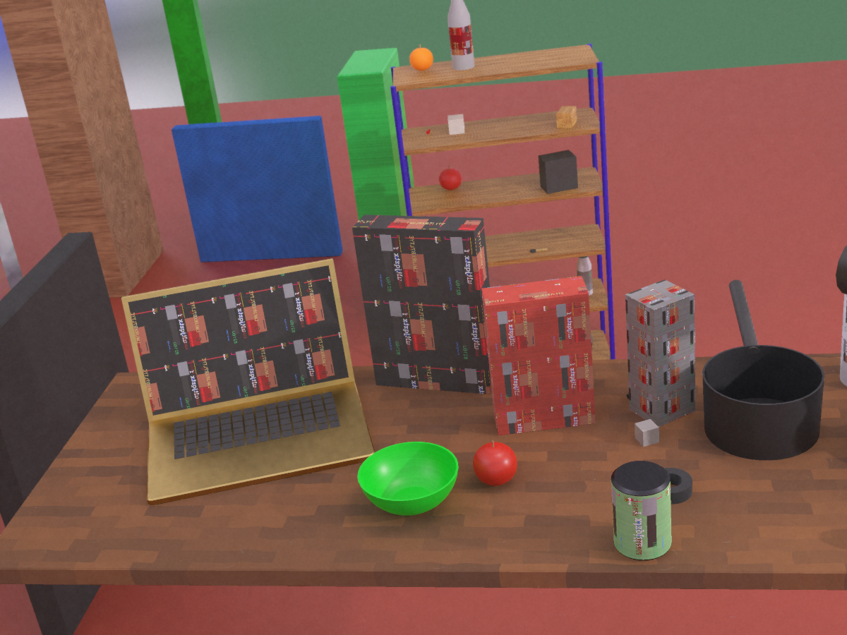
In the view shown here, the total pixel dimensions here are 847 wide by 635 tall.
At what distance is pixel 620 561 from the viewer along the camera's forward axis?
1510 millimetres

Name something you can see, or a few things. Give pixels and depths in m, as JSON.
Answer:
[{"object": "can", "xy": [641, 510], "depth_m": 1.464}, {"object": "box", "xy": [661, 352], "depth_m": 1.715}]

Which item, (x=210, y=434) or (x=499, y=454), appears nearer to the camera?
(x=499, y=454)

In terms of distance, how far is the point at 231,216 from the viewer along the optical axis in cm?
439.2

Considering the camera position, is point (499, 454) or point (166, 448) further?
point (166, 448)

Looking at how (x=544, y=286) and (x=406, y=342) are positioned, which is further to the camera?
(x=406, y=342)

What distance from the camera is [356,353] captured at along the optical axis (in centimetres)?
372.0

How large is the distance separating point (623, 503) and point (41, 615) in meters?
1.669

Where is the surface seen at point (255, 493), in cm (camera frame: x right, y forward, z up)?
(-25.0, 173.7, -26.2)

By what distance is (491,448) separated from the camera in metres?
1.668

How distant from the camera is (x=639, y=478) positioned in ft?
4.856

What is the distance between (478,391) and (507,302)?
10.29 inches

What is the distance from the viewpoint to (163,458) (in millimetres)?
1828

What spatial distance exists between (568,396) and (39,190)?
168.21 inches

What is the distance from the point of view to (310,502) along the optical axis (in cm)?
170.3

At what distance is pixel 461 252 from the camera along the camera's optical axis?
1.803 metres

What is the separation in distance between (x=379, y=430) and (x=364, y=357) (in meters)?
1.841

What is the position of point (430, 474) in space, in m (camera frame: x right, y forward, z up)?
(0.011, 1.704, -0.229)
